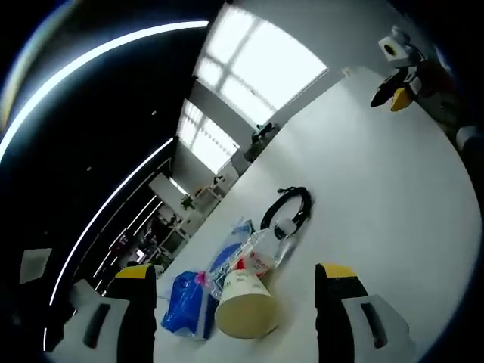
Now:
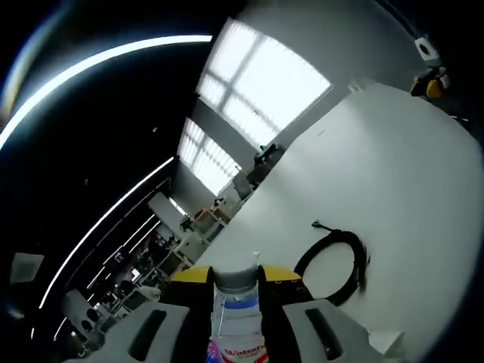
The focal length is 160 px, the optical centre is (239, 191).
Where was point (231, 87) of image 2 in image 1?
[229, 69]
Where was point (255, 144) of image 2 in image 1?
[252, 123]
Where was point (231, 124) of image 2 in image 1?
[228, 104]
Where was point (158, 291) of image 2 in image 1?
[162, 268]
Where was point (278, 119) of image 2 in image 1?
[274, 98]
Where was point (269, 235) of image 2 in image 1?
[253, 201]
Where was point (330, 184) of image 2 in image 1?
[302, 159]
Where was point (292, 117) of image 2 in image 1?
[288, 97]
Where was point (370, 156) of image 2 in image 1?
[338, 135]
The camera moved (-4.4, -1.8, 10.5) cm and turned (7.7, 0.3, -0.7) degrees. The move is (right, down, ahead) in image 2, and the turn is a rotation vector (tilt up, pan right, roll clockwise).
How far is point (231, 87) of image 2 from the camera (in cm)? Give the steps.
Match in image 1: (229, 69)
Lens distortion: too large to triangulate
Depth ≈ 251.6 cm
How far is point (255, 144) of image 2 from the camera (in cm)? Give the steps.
Match in image 1: (252, 123)
Lens distortion: too large to triangulate
Depth ≈ 308.7 cm
